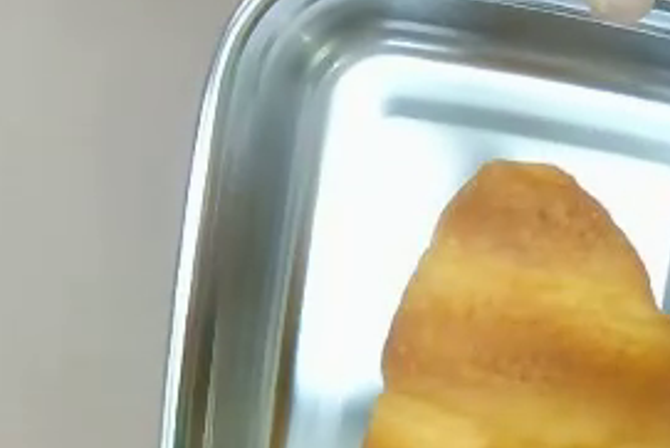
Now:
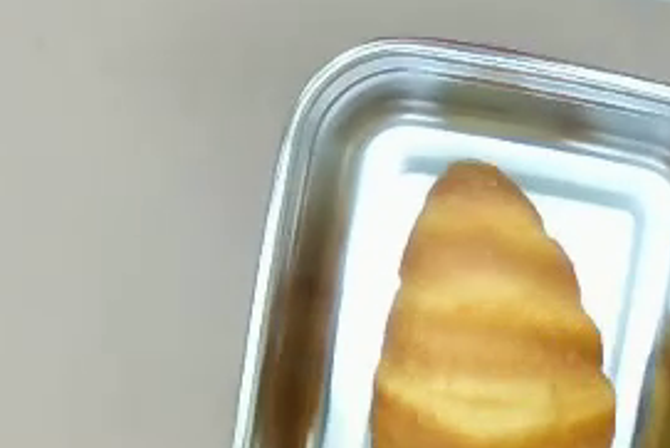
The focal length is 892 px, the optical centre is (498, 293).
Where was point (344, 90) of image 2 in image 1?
[295, 9]
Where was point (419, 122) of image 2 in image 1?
[405, 50]
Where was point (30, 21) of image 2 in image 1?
out of view
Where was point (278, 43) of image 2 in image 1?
out of view
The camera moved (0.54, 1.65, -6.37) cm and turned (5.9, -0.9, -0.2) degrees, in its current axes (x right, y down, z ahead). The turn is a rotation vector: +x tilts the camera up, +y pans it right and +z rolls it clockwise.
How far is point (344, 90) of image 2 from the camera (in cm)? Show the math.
Match in image 1: (295, 9)
Lens distortion: too large to triangulate
Depth ≈ 21.7 cm
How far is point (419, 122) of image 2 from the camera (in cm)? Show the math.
Match in image 1: (405, 50)
Lens distortion: too large to triangulate
Depth ≈ 25.8 cm
